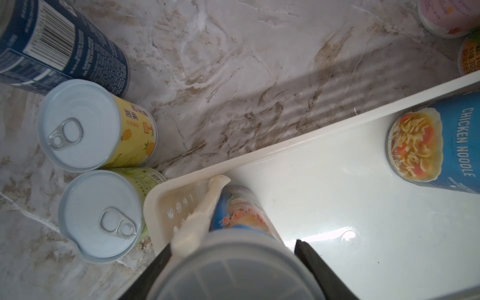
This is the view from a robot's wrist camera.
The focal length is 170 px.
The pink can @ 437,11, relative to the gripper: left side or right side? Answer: right
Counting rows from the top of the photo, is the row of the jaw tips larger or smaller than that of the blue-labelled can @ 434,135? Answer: larger
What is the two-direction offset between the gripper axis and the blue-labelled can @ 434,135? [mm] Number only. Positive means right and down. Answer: [168, -38]
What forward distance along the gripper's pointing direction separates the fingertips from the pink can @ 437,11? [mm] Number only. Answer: 160
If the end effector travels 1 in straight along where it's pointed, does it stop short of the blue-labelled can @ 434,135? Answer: yes
